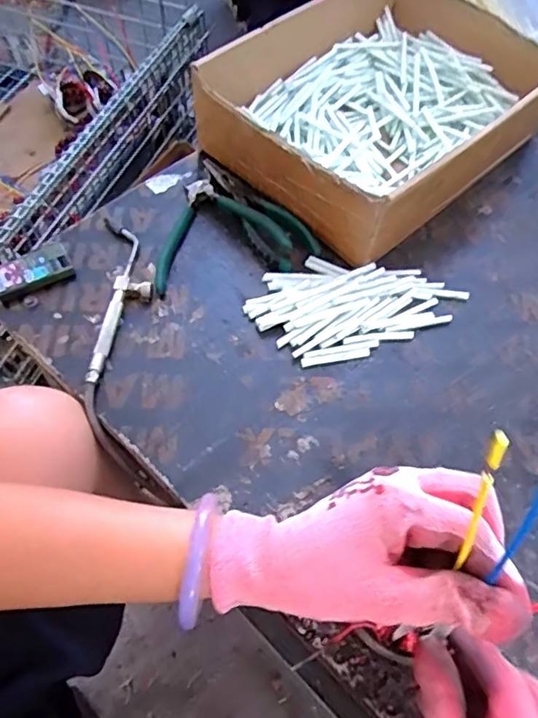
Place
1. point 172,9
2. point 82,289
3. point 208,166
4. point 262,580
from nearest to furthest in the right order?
1. point 262,580
2. point 82,289
3. point 208,166
4. point 172,9

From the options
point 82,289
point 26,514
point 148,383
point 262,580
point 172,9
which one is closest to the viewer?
point 262,580

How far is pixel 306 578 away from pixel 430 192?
0.359m

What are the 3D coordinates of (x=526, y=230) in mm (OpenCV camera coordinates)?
(260, -129, 562)

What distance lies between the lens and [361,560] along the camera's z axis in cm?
25.3

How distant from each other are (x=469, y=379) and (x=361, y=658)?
0.235m

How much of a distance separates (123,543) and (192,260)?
0.296m

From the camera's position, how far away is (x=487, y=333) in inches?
19.48

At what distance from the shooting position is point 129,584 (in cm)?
30.2

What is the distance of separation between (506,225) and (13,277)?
472 millimetres

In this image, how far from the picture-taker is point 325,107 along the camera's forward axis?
59.7cm

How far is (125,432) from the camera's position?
42.9 cm

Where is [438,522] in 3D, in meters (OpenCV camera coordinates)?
(0.076, 0.073, 0.249)

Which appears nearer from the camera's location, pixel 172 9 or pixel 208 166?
pixel 208 166

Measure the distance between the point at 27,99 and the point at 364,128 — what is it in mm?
1018

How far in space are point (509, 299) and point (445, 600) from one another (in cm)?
34.8

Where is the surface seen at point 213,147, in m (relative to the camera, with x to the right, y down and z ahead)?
(-0.056, -0.212, 0.560)

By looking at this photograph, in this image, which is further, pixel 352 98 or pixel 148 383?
pixel 352 98

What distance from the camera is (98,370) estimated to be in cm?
44.7

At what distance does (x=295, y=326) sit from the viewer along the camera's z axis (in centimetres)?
47.5

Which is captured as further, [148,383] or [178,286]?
[178,286]

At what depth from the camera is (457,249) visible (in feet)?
1.784

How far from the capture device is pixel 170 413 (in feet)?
1.444
